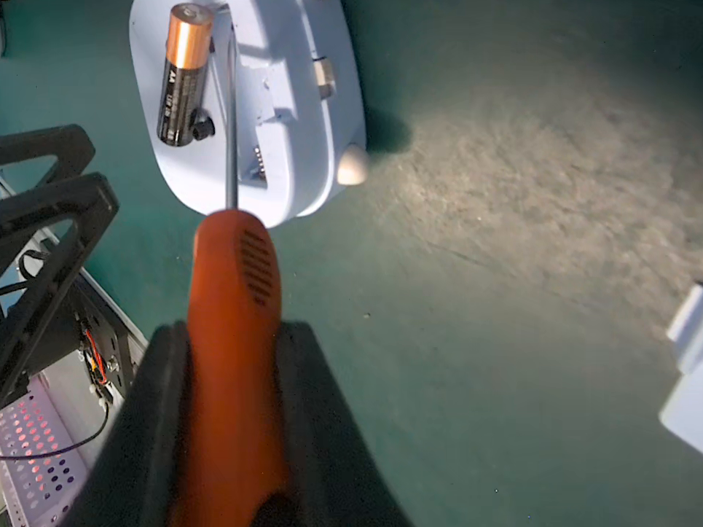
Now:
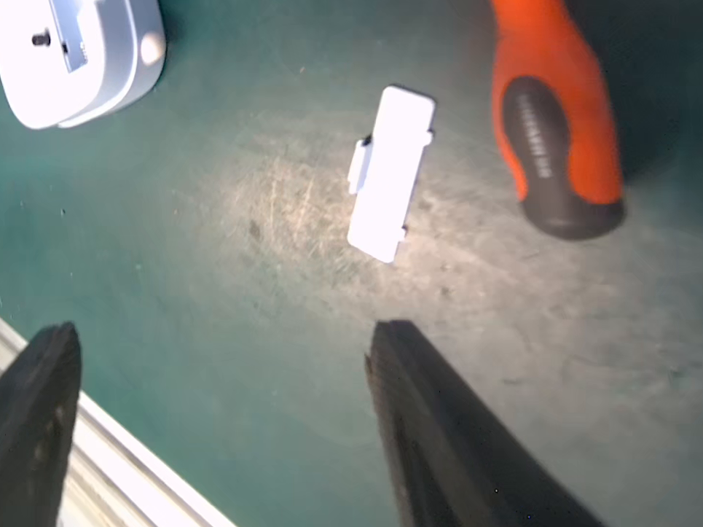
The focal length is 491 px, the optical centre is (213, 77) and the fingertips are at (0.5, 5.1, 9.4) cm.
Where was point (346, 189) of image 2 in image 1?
[668, 356]
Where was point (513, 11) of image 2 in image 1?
out of view
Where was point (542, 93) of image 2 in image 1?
out of view
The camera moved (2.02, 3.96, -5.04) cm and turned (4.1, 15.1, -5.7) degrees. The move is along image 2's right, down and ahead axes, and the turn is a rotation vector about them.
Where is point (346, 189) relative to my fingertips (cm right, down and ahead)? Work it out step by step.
Same point in image 1: (668, 356)
Lens distortion: small
Corrected for the turn = (668, 356) rotated by (-4.1, -15.1, 5.7) degrees = (458, 384)
Parallax in y = 384 - 189 = 195 px
Pixels from centre = 384 - 77 = 307 px
Depth = (focal length · move down - pixels from centre · move ahead) / parallax = (491 · 3.96 - 307 · (-5.04)) / 195 = (1944.36 - (-1547.28)) / 195 = 3491.64 / 195 = 17.9 cm
Right of the camera ≈ 4.9 cm
Down from the camera ≈ 3.8 cm
Offset = (right, down, depth) - fingertips = (4.9, 3.8, 17.9) - (0.5, 5.1, 9.4) = (4.4, -1.3, 8.5) cm
Would the fingertips close on that exact spot? no
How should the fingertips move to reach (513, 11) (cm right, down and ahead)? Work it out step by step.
Same point in image 1: out of view, so can't triangulate
Depth ≈ 13.2 cm
Right of the camera ≈ 8.1 cm
Down from the camera ≈ -1.6 cm
Offset = (right, down, depth) - fingertips = (8.1, -1.6, 13.2) - (0.5, 5.1, 9.4) = (7.6, -6.7, 3.8) cm
Would the fingertips close on that exact spot? no
